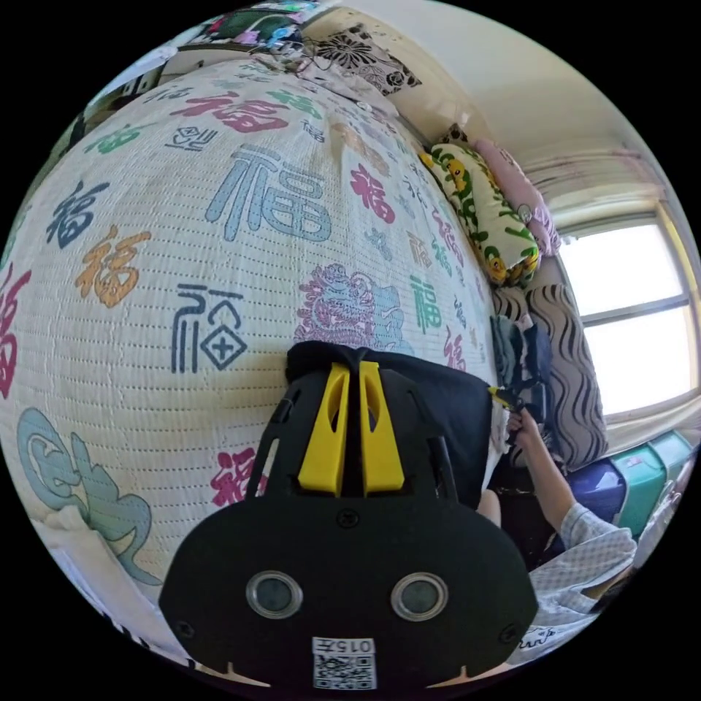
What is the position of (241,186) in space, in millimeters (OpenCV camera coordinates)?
(-123, -188, 158)

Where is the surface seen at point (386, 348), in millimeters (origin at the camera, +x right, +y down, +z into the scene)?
(45, -11, 273)

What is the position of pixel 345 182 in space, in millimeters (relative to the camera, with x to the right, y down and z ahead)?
(-13, -297, 274)

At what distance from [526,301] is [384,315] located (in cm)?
128.2

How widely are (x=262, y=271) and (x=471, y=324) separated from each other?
60.1 centimetres

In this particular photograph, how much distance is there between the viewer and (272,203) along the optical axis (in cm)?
18.4

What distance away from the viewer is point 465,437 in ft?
1.264

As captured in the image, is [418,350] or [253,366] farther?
[418,350]

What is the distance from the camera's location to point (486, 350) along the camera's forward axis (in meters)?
0.681

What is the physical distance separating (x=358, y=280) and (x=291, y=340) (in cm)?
12.8

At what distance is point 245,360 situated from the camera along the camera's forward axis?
0.153m

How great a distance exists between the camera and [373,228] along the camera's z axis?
11.95 inches

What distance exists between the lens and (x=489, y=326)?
0.830 m

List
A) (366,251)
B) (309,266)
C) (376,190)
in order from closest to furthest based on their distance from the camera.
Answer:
(309,266) → (366,251) → (376,190)

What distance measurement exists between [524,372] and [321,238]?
1.016 m

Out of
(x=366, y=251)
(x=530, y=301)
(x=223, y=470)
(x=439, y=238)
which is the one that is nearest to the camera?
(x=223, y=470)

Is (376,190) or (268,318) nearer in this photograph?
(268,318)

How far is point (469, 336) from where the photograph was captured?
526 millimetres

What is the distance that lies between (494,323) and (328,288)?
976mm

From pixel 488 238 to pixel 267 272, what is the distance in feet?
3.951

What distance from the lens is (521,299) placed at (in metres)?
0.981

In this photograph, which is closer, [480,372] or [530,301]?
[480,372]

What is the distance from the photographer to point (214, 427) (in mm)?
128
